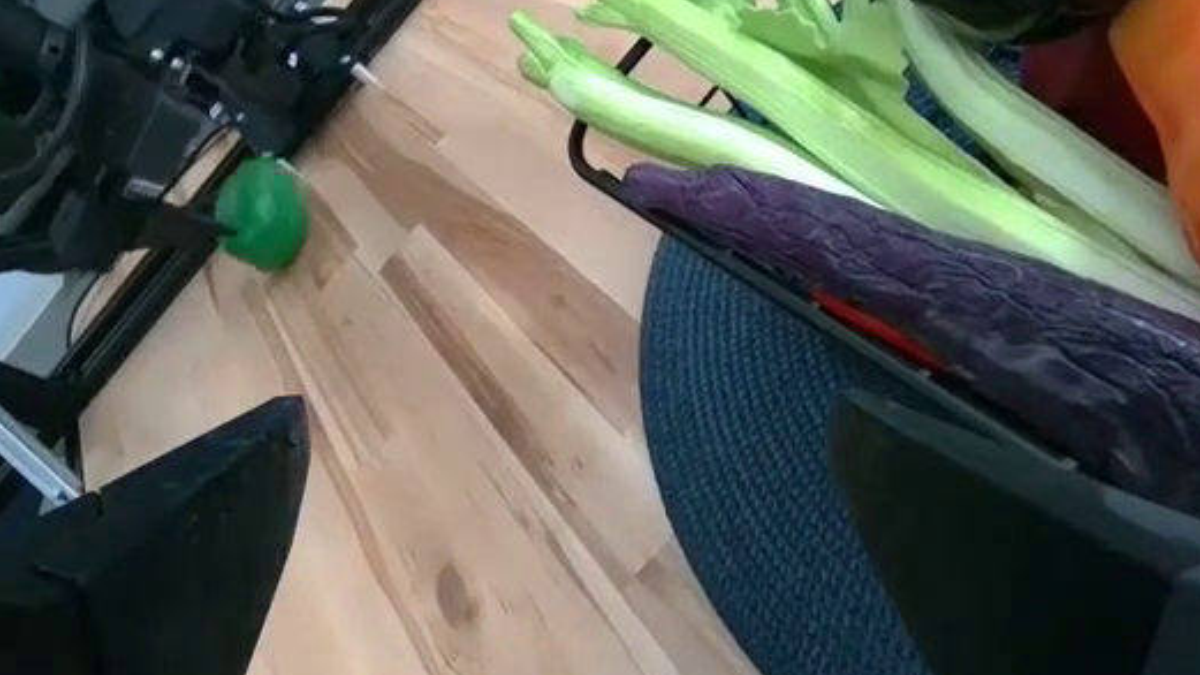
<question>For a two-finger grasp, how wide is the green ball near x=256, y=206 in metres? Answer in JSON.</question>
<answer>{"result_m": 0.070}</answer>
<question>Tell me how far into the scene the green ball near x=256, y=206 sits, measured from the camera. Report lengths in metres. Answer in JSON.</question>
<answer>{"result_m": 0.544}</answer>
